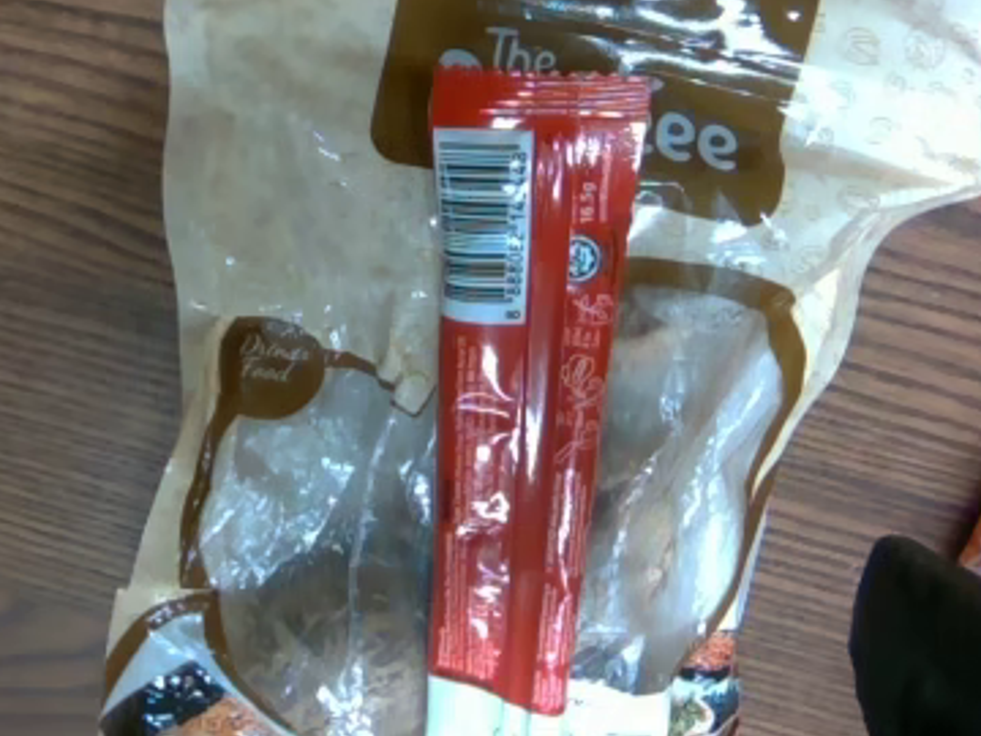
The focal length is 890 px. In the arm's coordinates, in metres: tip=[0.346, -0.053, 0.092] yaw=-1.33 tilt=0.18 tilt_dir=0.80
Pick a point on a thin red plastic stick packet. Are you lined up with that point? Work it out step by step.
Thin red plastic stick packet: at (540, 134)
Spot straight below the gripper: (404, 343)
Error right in the picture ≈ 0.021 m
Error up in the picture ≈ 0.040 m
Picture right, in the arm's axes = (cos(yaw), sin(yaw)) = (cos(-1.33), sin(-1.33)) = (0.238, -0.971)
Picture up, in the arm's axes = (-sin(yaw), cos(yaw)) = (0.971, 0.238)
Move = error right * picture right + error up * picture up = 0.021 * (0.238, -0.971) + 0.040 * (0.971, 0.238) = (0.044, -0.011) m
Target = tip + move = (0.346, -0.053) + (0.044, -0.011) = (0.390, -0.064) m
Distance to move = sqrt(0.044^2 + (-0.011)^2) = 0.045 m
Lined up (within 0.02 m)? 0.045 >= 0.02, so no
